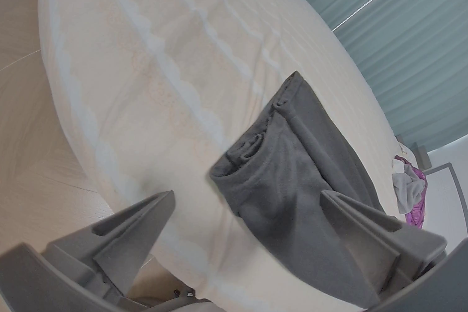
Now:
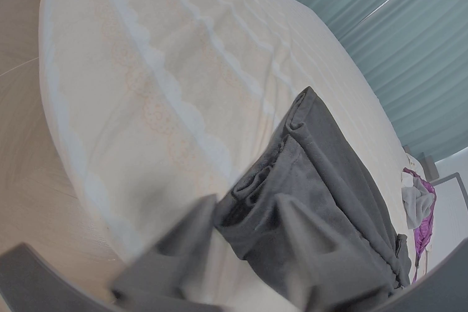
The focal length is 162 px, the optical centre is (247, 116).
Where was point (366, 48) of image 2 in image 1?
[359, 39]
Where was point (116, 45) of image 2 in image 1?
[121, 33]
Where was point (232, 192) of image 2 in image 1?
[226, 154]
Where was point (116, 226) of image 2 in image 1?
[123, 186]
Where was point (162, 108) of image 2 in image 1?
[164, 86]
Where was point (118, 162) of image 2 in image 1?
[127, 130]
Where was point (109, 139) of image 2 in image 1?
[119, 111]
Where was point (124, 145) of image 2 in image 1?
[131, 115]
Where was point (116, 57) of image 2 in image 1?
[122, 43]
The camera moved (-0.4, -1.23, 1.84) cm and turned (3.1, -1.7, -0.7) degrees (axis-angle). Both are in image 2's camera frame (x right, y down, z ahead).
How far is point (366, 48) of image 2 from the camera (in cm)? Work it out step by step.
Match in image 1: (359, 39)
Lens distortion: too large to triangulate
Depth: about 121.4 cm
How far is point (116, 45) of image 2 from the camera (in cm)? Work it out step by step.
Match in image 1: (121, 33)
Lens distortion: too large to triangulate
Depth: about 9.5 cm
